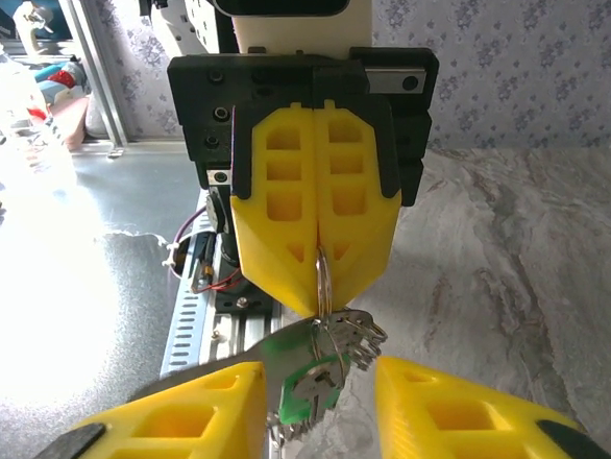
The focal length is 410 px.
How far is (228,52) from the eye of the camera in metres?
0.26

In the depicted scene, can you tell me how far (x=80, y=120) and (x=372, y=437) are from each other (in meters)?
0.74

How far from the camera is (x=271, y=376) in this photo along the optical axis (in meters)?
0.11

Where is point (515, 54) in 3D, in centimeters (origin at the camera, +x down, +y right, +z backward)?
(-31.0, 37.2, -70.3)

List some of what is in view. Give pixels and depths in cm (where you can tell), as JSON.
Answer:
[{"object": "keyring", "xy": [319, 276]}, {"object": "green tag", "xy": [299, 391], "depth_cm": 11.7}]

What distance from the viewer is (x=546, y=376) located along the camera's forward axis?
0.44 m

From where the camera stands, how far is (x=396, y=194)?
12.1 cm

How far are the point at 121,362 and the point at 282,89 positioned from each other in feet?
1.35

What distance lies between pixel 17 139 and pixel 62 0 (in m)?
0.21

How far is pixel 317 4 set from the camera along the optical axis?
5.09 inches

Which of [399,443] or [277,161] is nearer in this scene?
[399,443]

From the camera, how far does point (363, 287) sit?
12.5 centimetres

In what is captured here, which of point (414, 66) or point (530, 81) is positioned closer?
point (414, 66)

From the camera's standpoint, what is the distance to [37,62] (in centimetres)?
98.2

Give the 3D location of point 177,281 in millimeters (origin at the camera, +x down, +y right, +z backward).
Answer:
(67, -166, -535)

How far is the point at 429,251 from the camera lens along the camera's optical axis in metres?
0.57

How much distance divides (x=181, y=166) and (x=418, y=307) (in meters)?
0.46

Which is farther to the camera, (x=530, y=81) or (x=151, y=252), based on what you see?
(x=530, y=81)
